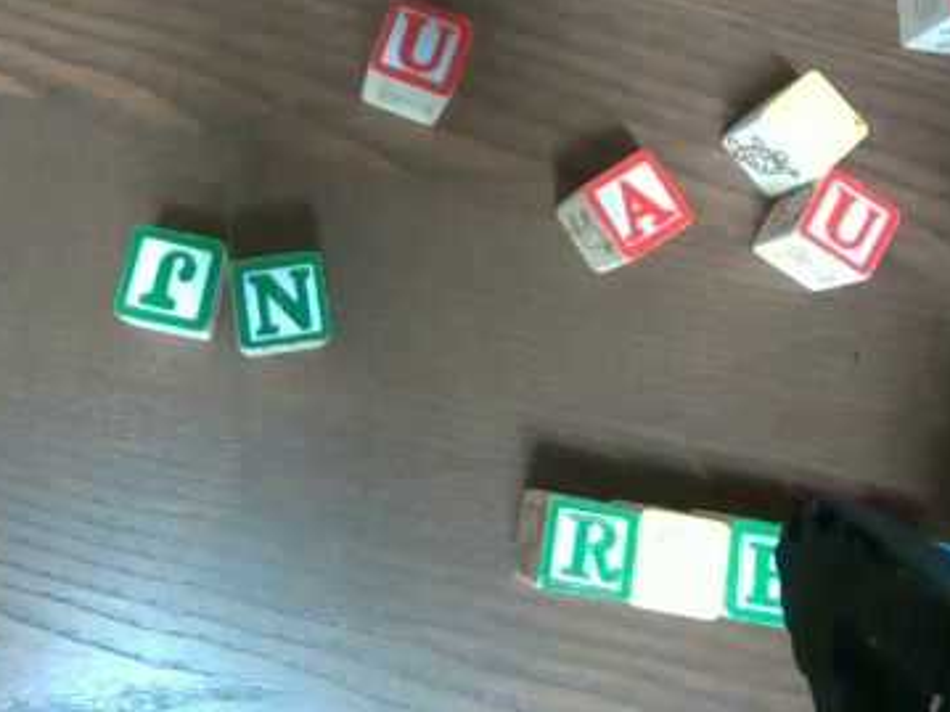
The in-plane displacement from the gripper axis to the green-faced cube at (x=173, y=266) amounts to 5.6 cm to the left and 5.6 cm down.
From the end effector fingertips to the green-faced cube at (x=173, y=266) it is 18.8 cm.
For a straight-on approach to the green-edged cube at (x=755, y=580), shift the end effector 12.8 cm to the right and 14.4 cm down.
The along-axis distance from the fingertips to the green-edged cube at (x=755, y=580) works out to 12.4 cm.
